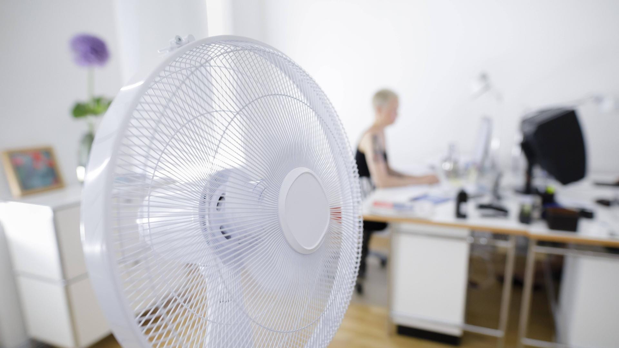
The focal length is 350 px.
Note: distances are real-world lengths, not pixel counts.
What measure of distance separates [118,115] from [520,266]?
293cm

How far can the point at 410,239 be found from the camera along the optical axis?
1726mm

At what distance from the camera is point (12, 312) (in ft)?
5.39

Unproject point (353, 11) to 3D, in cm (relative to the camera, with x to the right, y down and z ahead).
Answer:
(39, -145, 310)

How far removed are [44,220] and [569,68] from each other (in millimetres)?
3387

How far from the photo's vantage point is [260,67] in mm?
444

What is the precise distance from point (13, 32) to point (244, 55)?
1724 millimetres

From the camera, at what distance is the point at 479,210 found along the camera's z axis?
1.71 m

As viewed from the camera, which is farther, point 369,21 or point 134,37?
point 369,21

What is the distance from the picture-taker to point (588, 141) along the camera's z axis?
2.60 meters

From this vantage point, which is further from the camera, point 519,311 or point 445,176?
point 445,176

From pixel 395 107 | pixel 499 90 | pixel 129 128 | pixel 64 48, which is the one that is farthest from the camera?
pixel 499 90

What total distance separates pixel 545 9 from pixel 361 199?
286 centimetres

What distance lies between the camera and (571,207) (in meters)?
1.64

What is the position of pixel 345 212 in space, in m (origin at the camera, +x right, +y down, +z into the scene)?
(0.06, 0.06, 0.58)

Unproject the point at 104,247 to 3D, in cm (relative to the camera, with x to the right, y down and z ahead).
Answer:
(-15, 5, 26)

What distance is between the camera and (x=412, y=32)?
116 inches

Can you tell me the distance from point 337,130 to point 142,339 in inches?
15.6

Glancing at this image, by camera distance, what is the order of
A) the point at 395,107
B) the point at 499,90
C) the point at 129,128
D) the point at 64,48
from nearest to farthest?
the point at 129,128 → the point at 64,48 → the point at 395,107 → the point at 499,90

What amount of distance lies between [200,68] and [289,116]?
0.48ft

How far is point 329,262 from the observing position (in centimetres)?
53

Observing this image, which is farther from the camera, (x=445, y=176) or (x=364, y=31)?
(x=364, y=31)

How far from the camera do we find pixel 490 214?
5.35 feet
